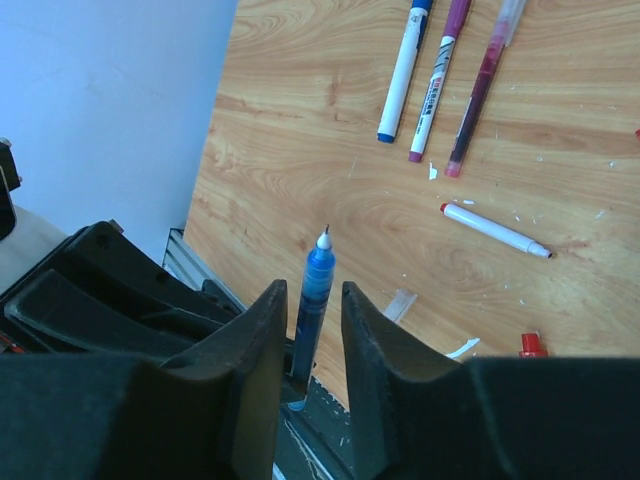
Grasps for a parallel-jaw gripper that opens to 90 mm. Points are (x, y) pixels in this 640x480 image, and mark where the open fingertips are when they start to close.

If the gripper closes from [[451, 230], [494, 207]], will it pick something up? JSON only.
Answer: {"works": false, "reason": "slips"}

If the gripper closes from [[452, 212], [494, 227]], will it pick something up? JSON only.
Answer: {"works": false, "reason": "too_narrow"}

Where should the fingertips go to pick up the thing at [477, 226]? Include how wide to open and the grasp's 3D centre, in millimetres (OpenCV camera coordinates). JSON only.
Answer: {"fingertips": [[460, 240], [484, 197]], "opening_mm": 35, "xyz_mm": [111, -13, 279]}

